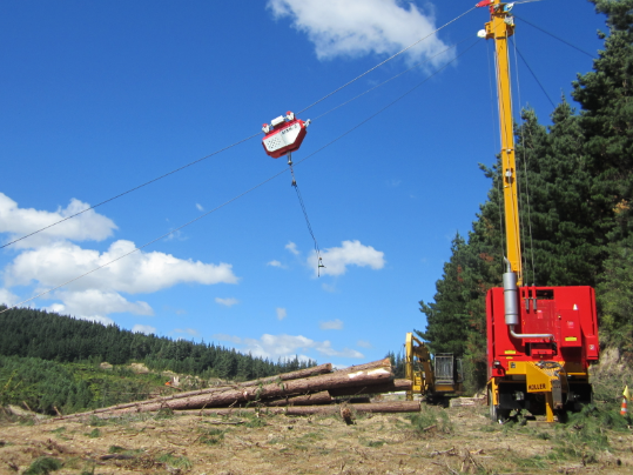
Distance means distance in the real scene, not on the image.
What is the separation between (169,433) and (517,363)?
25.4 ft

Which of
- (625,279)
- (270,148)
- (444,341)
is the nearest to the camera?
(270,148)

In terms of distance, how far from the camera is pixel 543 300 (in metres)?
13.4

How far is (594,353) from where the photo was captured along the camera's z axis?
1296 cm

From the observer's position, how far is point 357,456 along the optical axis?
27.8ft

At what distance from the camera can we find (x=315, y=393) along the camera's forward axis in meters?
13.9

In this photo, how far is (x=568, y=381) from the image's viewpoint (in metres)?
13.3

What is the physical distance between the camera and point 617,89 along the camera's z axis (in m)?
27.6

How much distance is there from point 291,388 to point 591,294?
7.38 m

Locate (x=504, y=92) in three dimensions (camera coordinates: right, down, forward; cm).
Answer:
(551, -426, 1653)

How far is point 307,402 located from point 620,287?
41.9ft

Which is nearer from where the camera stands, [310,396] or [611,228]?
[310,396]

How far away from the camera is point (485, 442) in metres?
10.1

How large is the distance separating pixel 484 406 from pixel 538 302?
8133mm

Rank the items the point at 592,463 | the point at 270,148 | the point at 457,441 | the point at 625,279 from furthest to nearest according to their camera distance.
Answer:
the point at 625,279 > the point at 270,148 > the point at 457,441 > the point at 592,463

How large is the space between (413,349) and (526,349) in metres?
5.96

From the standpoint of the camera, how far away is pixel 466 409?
19115mm

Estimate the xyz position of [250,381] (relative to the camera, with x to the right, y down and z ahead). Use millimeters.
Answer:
(-1731, 3770, 14623)

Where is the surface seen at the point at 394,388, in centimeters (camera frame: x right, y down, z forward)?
(212, 415, 1551)

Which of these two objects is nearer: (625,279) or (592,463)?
(592,463)

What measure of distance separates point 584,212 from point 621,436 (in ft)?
63.1

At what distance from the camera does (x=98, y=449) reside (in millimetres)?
8012

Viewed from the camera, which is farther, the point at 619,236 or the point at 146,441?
the point at 619,236
